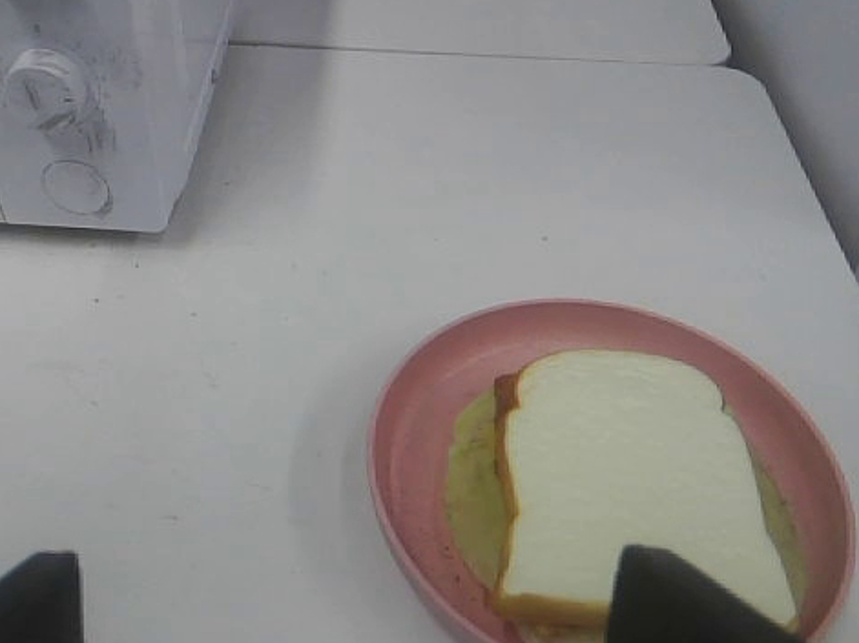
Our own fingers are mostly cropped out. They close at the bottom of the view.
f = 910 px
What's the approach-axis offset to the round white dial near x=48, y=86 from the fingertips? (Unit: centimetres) The axial distance from the jaws to the round white dial near x=48, y=86 is 36.2 centimetres.
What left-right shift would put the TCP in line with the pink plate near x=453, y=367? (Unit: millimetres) The left/right gap between the gripper fingers and the pink plate near x=453, y=367 measures 61 millimetres right.
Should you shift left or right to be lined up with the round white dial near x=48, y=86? Compared with the jaws, the round white dial near x=48, y=86 is off to the left.
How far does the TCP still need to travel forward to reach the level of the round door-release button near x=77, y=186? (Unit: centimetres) The forward offset of the round door-release button near x=77, y=186 from the gripper's fingertips along the tool axis is 41.0 centimetres.
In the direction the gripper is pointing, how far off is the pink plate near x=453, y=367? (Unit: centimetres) The approach depth from the fingertips to the pink plate near x=453, y=367 is about 33.0 centimetres.
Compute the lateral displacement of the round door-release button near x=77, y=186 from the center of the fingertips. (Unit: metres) For the fingers to line up with the round door-release button near x=77, y=186, the hand should shift 0.139 metres left.
